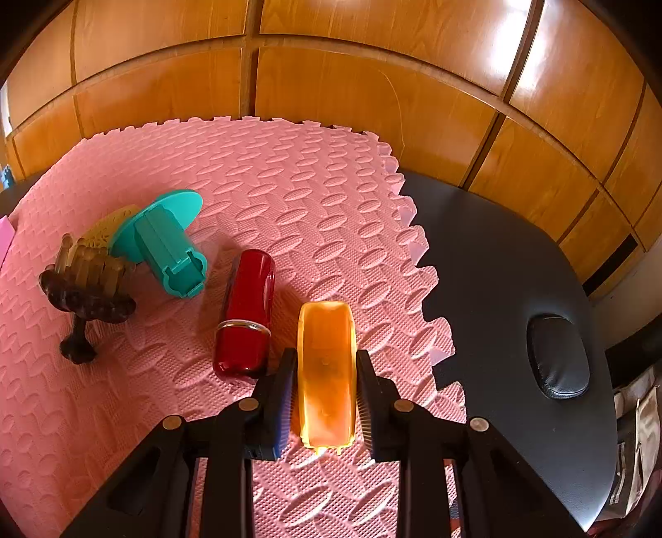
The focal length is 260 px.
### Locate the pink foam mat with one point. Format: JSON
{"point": [289, 199]}

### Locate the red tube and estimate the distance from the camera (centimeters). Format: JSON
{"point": [248, 315], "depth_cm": 11.4}

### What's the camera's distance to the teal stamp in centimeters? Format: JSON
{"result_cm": 11.5}

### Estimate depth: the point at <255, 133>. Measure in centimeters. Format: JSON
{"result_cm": 27.5}

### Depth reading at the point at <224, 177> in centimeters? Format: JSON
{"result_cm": 21.1}

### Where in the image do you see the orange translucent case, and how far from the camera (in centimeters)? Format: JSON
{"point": [326, 364], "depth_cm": 10.7}

